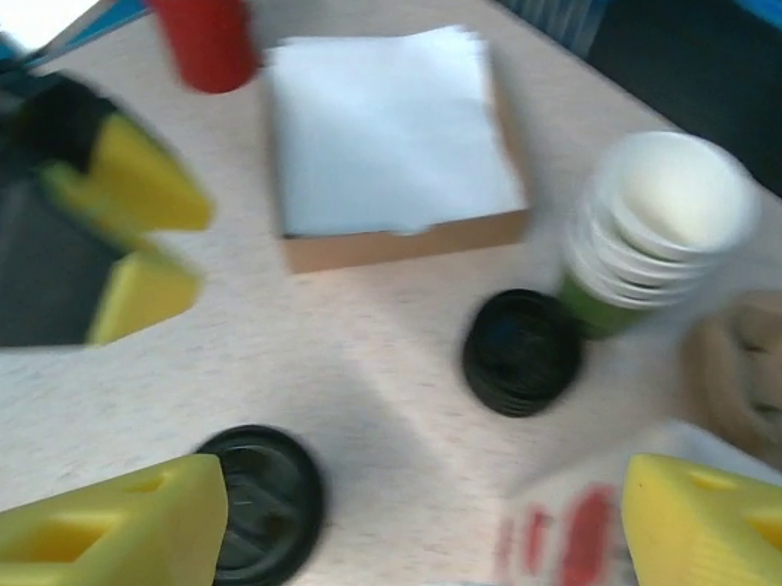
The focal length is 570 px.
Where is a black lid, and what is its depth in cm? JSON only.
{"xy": [524, 345], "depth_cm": 42.9}
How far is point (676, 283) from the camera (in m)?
0.357
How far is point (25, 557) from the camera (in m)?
0.068
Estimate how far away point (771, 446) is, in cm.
35.2
